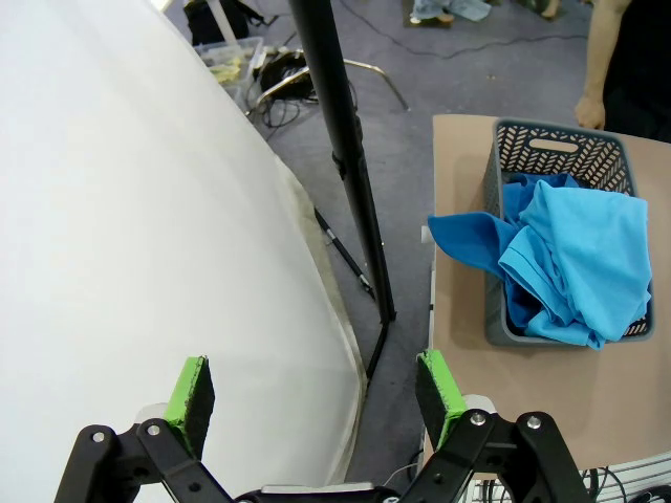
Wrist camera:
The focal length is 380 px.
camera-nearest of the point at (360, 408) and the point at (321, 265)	the point at (360, 408)
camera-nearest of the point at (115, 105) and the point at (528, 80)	the point at (115, 105)
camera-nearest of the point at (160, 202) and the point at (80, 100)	the point at (80, 100)
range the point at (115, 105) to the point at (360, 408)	1210 millimetres
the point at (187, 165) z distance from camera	530 millimetres
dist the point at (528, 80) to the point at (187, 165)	1871 millimetres
